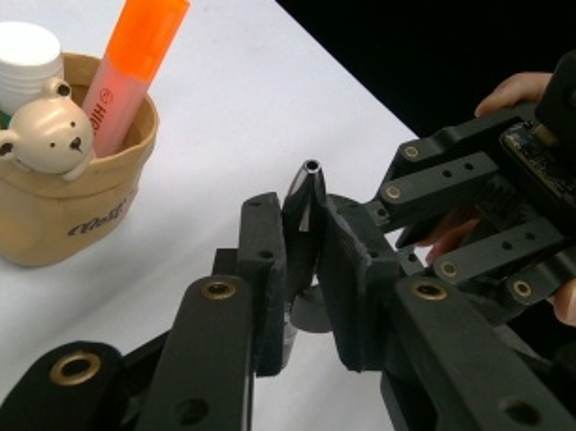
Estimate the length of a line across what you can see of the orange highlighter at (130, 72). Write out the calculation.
Physical span ≈ 2.3 cm
Opposite edges: (102, 59), (149, 82)
Apparent span = √((149 - 102)² + (82 - 59)²) = 52 px
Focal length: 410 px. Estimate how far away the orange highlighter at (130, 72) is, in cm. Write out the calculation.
Distance = focal length × physical span / apparent span = 410 × 2.3 / 52 = 18.1 cm
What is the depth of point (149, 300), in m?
0.23
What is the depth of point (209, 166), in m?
0.31
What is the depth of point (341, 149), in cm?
40.3
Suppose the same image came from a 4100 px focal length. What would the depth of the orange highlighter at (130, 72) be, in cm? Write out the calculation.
Distance = focal length × physical span / apparent span = 4100 × 2.3 / 52 = 181.3 cm
